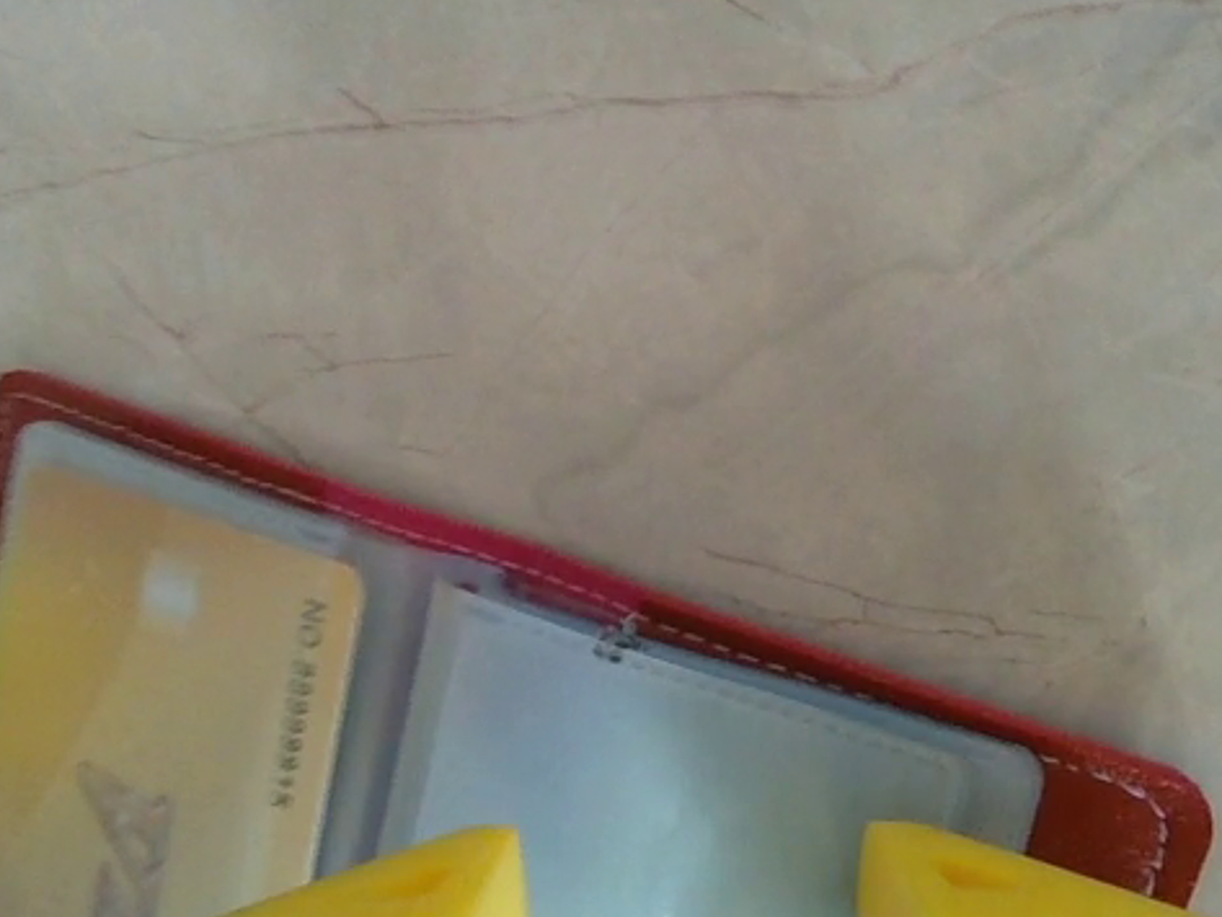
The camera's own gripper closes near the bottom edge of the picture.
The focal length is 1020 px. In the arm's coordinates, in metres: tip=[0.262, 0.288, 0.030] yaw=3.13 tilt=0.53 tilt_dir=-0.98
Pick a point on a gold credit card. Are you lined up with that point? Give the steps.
Gold credit card: pixel (143, 789)
Where the gripper would land: (726, 832)
Error right in the picture ≈ -0.074 m
Error up in the picture ≈ -0.001 m
Picture right, in the arm's axes = (cos(yaw), sin(yaw)) = (cos(3.13), sin(3.13)) = (-1.000, 0.012)
Picture up, in the arm's axes = (-sin(yaw), cos(yaw)) = (-0.012, -1.000)
Move = error right × picture right + error up × picture up = -0.074 × (-1.000, 0.012) + (-0.001) × (-0.012, -1.000) = (0.074, 0.000) m
Target = tip + move = (0.262, 0.288) + (0.074, 0.000) = (0.336, 0.288) m
Distance to move = √(0.074² + 0.000²) = 0.074 m
Lined up (within 0.02 m)? 0.074 ≥ 0.02, so no
